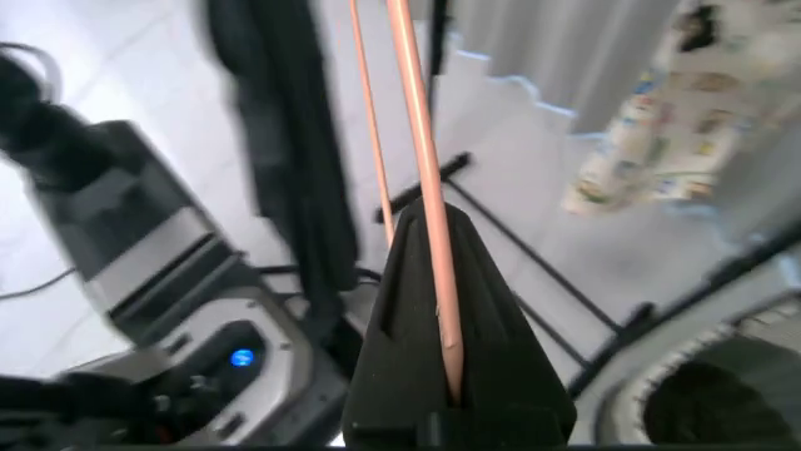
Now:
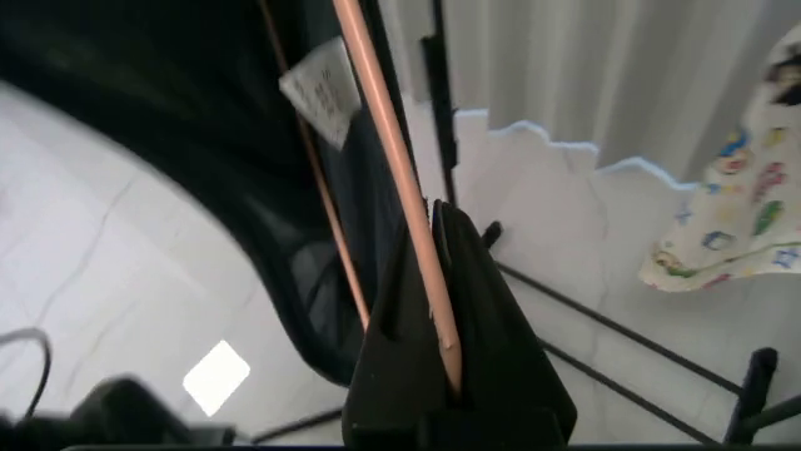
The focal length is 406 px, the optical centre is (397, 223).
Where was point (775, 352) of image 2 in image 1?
[655, 306]
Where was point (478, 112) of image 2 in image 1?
[483, 57]
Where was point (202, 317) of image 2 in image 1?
[183, 168]
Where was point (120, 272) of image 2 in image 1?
[114, 113]
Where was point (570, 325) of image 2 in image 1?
[501, 250]
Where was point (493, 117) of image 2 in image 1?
[494, 65]
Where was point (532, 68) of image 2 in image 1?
[540, 23]
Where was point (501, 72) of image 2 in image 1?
[511, 20]
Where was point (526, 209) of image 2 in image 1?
[496, 151]
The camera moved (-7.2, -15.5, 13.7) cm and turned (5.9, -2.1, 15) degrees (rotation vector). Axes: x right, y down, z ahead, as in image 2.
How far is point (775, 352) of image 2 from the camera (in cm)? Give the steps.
Same point in image 1: (655, 306)
Lens distortion: too large to triangulate
Estimated depth ≈ 90.9 cm
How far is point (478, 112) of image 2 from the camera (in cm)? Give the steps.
Same point in image 1: (483, 57)
Lens distortion: small
Without the rotation = (483, 57) rotated by (-5.9, 2.1, -15) degrees = (456, 85)
Shift in y = 85 − 112 = -27 px
Pixels from centre = 85 − 223 = -138 px
Depth = (focal length × move down − pixels from centre × move ahead) / shift = (406 × (-15.5) − (-138) × 13.7) / (-27) = (-6293 − (-1890.6)) / (-27) = -4402.4 / (-27) = 163.1 cm
